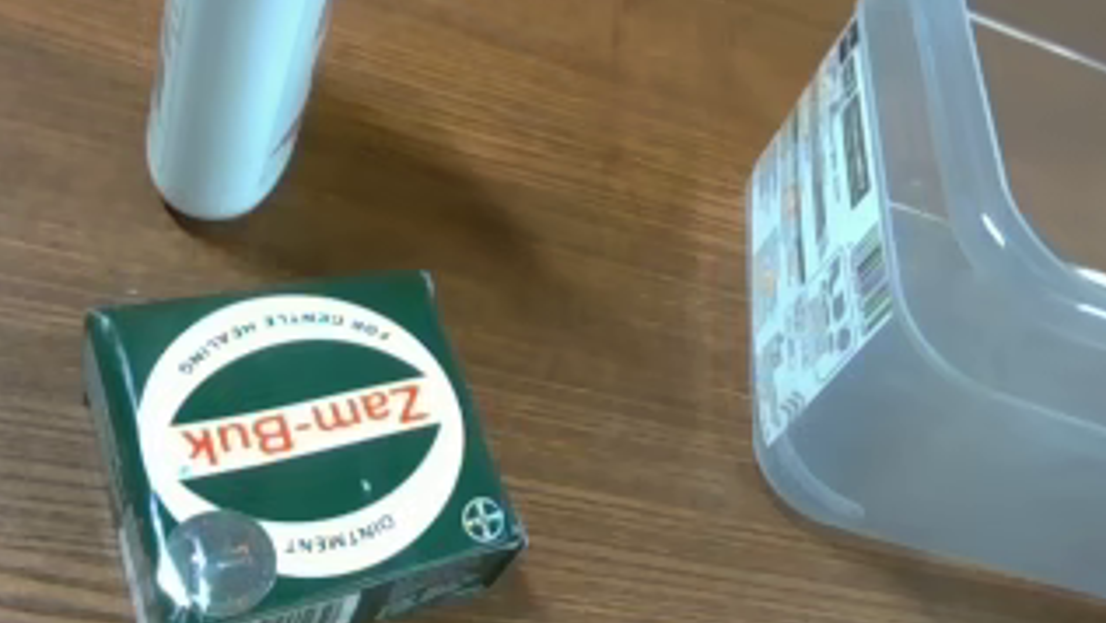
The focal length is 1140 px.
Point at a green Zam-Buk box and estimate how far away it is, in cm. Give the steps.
Location: (309, 495)
Edges: (114, 498), (482, 429)
Apparent size = √((482 - 114)² + (498 - 429)²) = 374 px
True size ≈ 6.2 cm
Depth = focal length × true size / apparent size = 1140 × 6.2 / 374 = 18.9 cm
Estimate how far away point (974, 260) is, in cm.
18.5
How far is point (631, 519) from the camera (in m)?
0.243
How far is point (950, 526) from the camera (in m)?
0.257
